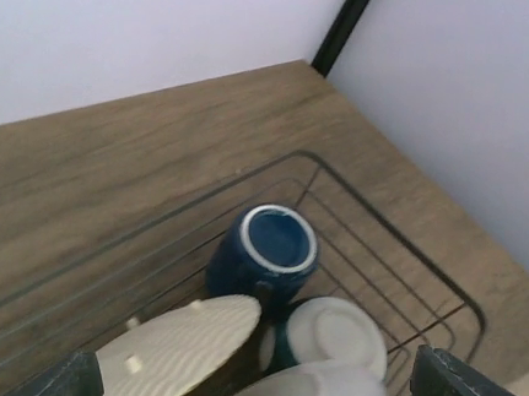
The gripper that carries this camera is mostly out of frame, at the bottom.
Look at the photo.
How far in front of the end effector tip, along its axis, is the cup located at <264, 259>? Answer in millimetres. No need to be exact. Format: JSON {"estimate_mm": 278}
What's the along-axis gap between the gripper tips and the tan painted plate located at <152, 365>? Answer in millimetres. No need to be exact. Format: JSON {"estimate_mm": 146}
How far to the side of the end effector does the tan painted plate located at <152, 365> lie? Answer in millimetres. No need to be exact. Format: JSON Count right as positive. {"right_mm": -61}
